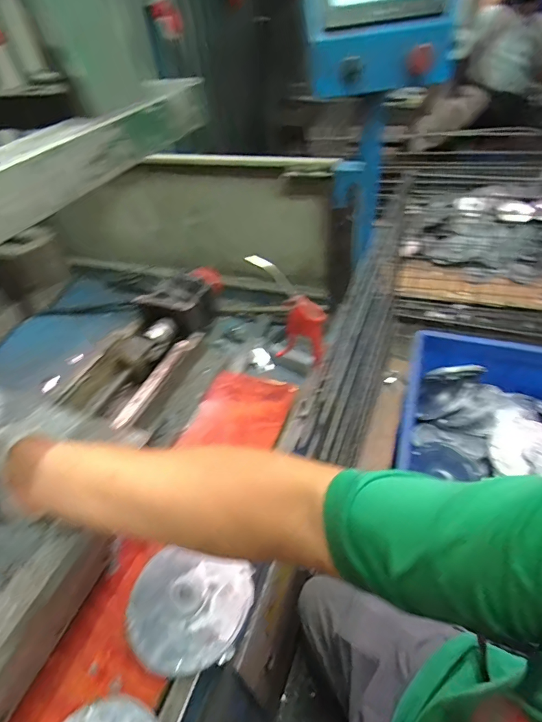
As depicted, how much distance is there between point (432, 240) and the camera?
2.141m

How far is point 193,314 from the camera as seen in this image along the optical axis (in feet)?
2.480

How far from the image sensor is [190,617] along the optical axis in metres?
0.452

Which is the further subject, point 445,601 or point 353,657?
point 353,657

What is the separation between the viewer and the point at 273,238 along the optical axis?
0.871 metres

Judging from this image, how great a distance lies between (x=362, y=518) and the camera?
0.280 metres

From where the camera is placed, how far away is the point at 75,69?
29.7cm

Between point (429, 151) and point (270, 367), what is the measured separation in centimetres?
177.3

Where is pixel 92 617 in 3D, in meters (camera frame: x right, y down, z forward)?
(-0.209, 0.300, 0.478)

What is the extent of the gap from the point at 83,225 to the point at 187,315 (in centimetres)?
44.8

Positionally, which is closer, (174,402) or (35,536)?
(35,536)

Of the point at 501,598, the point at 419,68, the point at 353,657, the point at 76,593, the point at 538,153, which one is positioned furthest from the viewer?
the point at 538,153

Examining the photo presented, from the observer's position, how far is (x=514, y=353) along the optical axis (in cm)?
91.6

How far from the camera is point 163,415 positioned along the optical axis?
0.662 m

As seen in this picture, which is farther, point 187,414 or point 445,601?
point 187,414

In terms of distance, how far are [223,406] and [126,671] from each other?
36.9 centimetres

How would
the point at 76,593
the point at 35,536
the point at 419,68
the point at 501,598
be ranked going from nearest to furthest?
1. the point at 501,598
2. the point at 35,536
3. the point at 76,593
4. the point at 419,68

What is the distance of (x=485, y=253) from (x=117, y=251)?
1914 mm

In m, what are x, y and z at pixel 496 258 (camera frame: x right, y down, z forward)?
(1.202, -0.548, 2.182)

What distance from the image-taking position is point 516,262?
219.1cm

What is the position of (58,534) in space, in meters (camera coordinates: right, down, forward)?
(-0.199, 0.162, 0.383)

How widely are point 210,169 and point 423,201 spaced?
206.9 cm

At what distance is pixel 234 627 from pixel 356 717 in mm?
245
